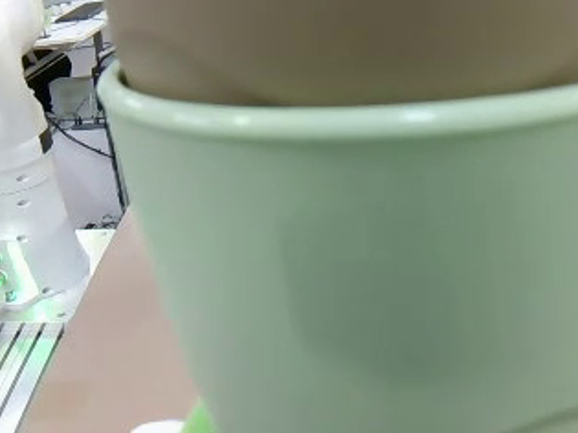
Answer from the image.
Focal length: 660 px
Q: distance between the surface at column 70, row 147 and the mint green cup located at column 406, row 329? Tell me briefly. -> Straight line: 261.8 centimeters.
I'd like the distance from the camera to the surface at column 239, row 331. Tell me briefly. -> The depth is 7.6 centimeters.
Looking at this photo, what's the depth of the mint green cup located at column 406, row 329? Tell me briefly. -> Somewhere near 6.8 centimeters.
